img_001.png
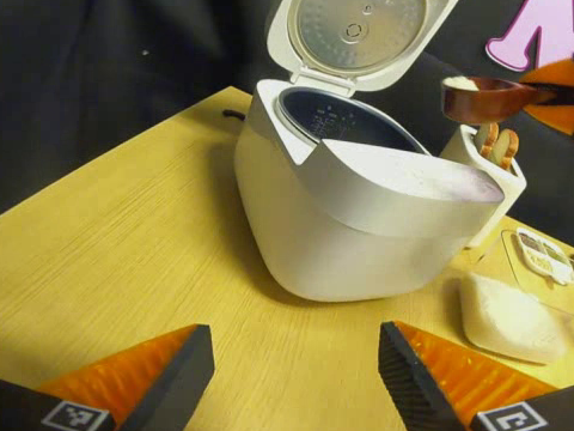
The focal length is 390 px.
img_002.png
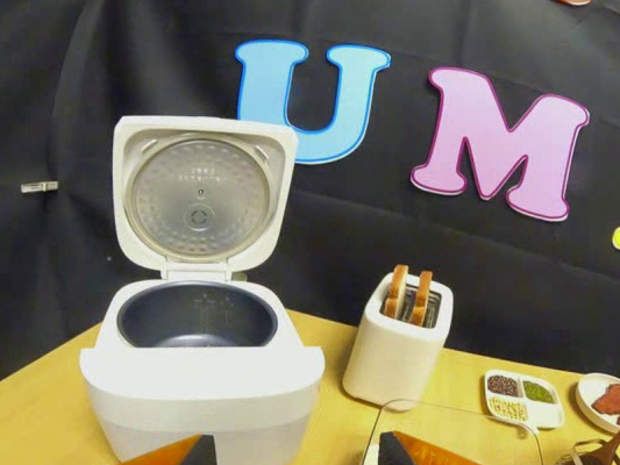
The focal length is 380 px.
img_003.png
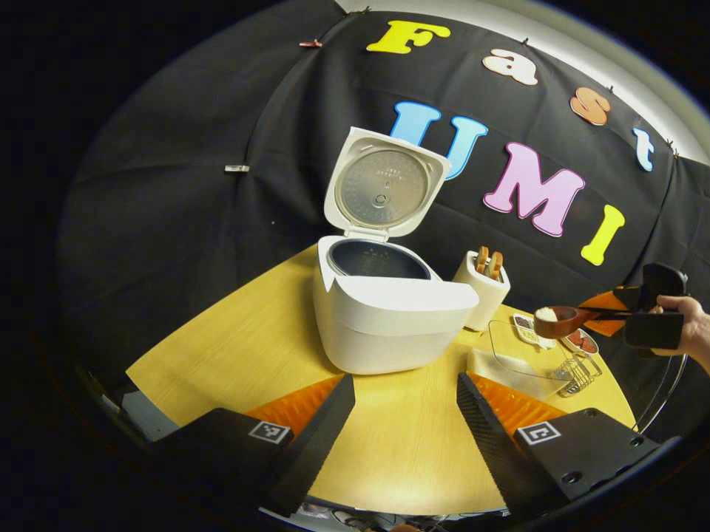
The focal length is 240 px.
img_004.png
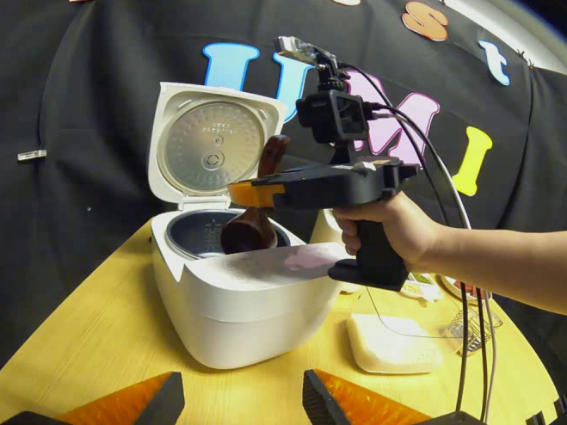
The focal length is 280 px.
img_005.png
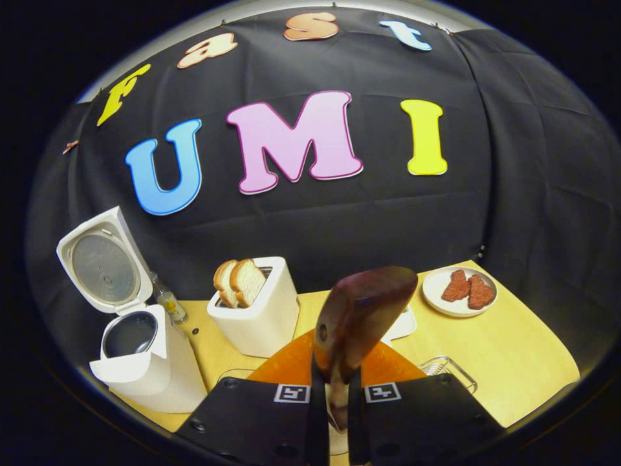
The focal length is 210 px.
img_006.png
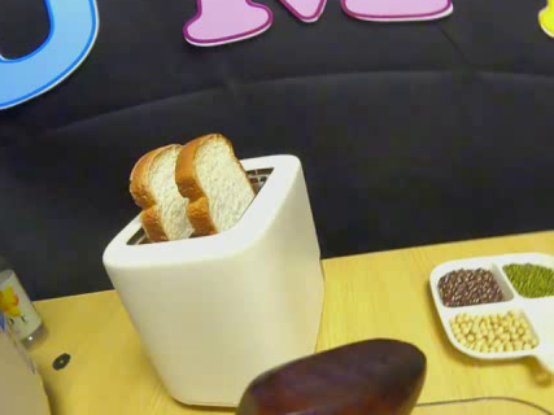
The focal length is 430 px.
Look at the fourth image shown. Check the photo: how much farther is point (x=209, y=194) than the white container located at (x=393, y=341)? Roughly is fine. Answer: 119 millimetres
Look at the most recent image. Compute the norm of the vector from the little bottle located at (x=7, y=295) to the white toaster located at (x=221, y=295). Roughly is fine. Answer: 342 millimetres
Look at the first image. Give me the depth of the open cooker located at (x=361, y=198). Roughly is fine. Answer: 284 millimetres
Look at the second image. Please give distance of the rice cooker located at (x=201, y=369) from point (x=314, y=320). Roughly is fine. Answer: 485 millimetres
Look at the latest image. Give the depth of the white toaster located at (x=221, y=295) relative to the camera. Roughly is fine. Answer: 250 millimetres
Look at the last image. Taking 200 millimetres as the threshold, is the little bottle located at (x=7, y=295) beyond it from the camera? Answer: yes
